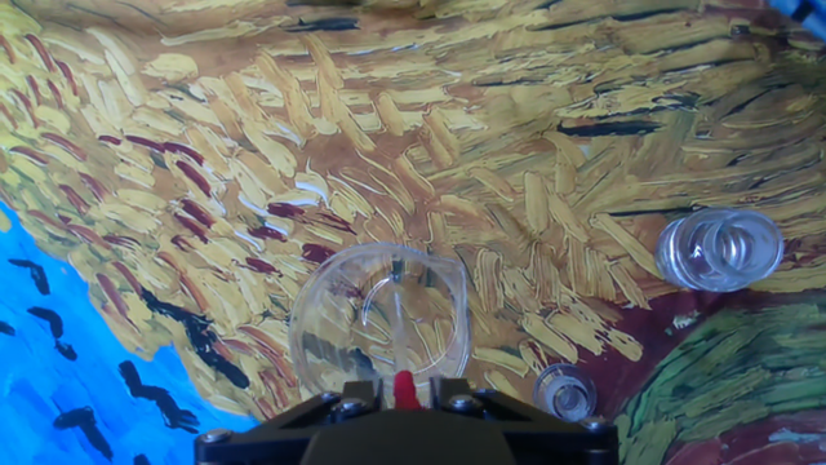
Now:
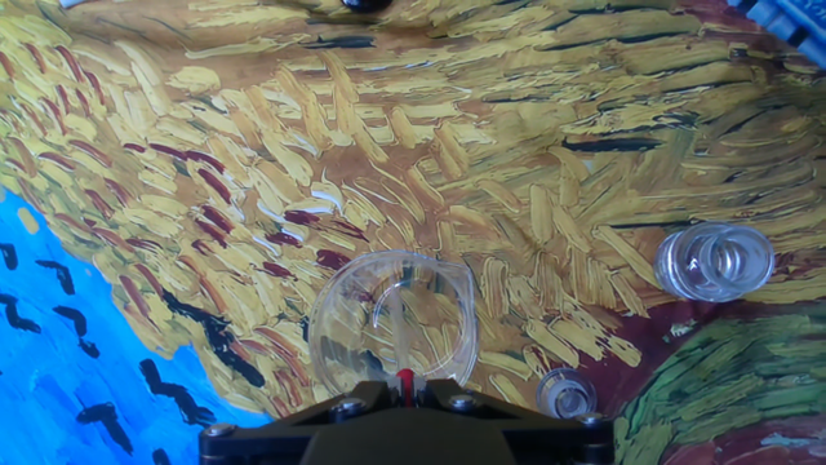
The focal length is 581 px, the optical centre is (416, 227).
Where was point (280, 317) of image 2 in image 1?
[265, 314]
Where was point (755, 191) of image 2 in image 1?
[760, 175]
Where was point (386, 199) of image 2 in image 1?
[374, 190]
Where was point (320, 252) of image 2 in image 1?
[306, 246]
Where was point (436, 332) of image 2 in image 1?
[429, 328]
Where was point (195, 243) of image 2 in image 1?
[174, 239]
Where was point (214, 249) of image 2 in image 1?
[195, 245]
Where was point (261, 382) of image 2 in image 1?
[245, 384]
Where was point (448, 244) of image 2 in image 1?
[439, 236]
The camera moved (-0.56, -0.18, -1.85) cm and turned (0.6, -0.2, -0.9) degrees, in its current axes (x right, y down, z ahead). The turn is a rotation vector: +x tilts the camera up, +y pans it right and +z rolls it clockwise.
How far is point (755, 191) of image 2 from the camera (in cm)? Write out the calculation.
Match in image 1: (760, 175)
Lens distortion: small
Corrected for the turn = (760, 175) rotated by (-0.6, 0.2, 0.9) degrees = (763, 186)
Parallax in x = 763 - 755 = 8 px, too small to triangulate
Estimated depth ≈ 38.4 cm
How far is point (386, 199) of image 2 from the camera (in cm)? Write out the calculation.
Match in image 1: (374, 190)
Lens distortion: small
Corrected for the turn = (374, 190) rotated by (-0.6, 0.2, 0.9) degrees = (377, 195)
Parallax in x = 377 - 386 = -9 px, too small to triangulate
Estimated depth ≈ 40.7 cm
